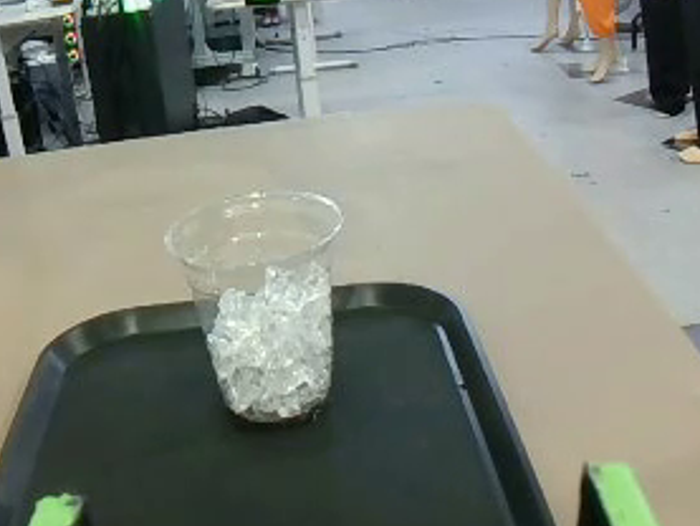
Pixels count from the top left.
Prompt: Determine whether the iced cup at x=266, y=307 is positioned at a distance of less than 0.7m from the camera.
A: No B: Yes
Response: B: Yes

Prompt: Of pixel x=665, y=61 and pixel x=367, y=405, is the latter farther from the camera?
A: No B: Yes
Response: A: No

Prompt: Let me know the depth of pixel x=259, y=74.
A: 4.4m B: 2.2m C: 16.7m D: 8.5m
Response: A: 4.4m

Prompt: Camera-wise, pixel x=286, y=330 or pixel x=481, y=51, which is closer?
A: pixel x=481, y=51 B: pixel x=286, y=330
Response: B: pixel x=286, y=330

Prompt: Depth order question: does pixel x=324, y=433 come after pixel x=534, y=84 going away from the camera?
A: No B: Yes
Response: A: No

